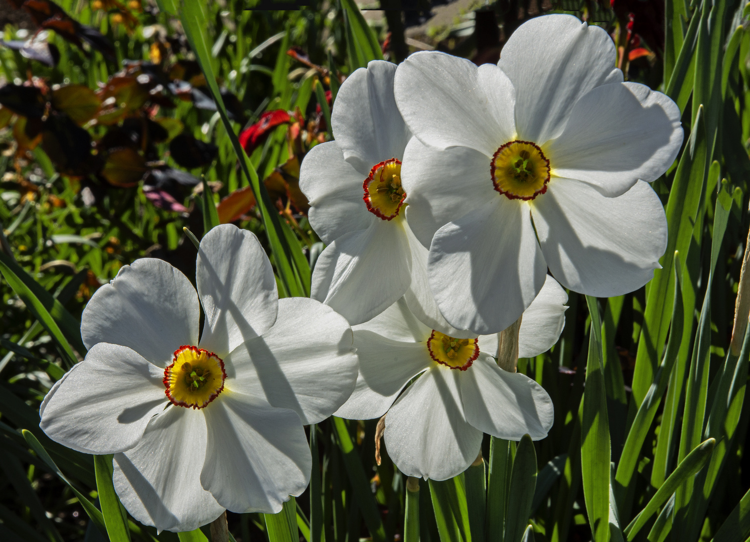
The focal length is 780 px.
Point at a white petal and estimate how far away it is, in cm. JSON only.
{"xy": [618, 138], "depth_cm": 14.9}
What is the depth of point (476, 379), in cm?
17.5
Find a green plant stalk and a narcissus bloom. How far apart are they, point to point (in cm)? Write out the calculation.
Green plant stalk: pixel (110, 501), depth ≈ 19.5 cm
Narcissus bloom: pixel (534, 172), depth ≈ 15.7 cm
Difference in the image plane ≈ 12.6 cm
Depth difference = 19.5 - 15.7 = 3.8 cm
Total distance = √(difference in the image plane² + depth difference²) = √(12.6² + 3.8²) = 13.2 cm
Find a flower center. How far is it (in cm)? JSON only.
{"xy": [194, 378], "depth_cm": 16.6}
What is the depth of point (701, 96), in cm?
25.7
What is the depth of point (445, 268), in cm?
14.7
